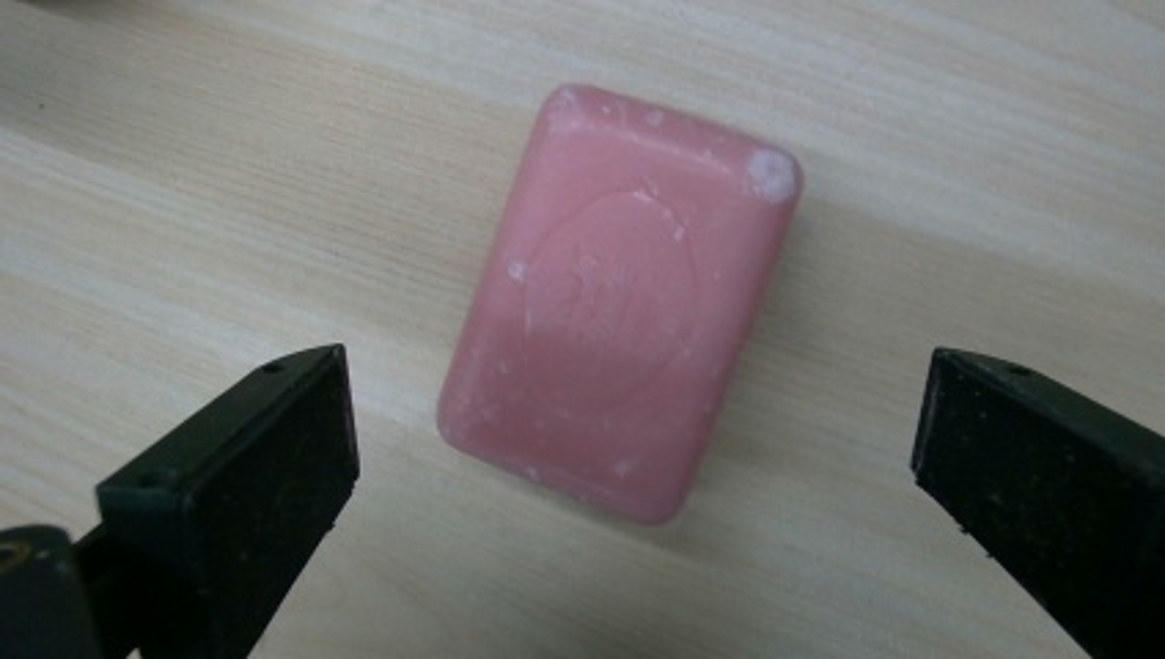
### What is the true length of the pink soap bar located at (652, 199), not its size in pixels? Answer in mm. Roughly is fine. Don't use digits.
Seventy-four millimetres.

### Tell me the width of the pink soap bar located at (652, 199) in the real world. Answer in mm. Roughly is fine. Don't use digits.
Fifty millimetres.

